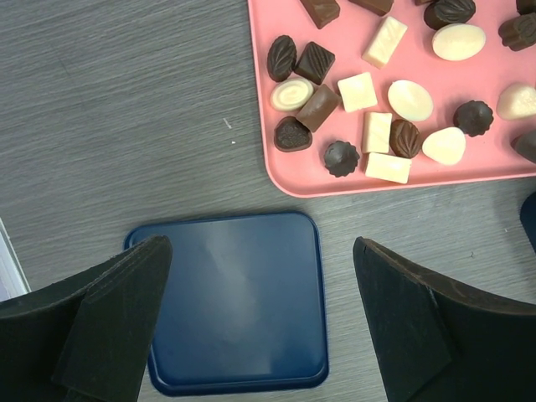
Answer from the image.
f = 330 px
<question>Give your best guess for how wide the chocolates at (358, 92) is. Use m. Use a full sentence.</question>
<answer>Edge to edge, the chocolates at (358, 92) spans 0.027 m.</answer>
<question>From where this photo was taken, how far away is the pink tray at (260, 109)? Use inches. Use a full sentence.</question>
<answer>From where the picture was taken, the pink tray at (260, 109) is about 11.0 in away.</answer>
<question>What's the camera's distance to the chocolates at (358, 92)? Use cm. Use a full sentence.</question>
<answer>The camera is separated from the chocolates at (358, 92) by 26.6 cm.</answer>
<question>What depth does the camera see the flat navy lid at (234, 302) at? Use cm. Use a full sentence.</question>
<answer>From where the picture was taken, the flat navy lid at (234, 302) is about 32.6 cm away.</answer>
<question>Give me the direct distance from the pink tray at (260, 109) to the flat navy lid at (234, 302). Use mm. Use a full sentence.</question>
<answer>The distance of the pink tray at (260, 109) from the flat navy lid at (234, 302) is about 187 mm.</answer>
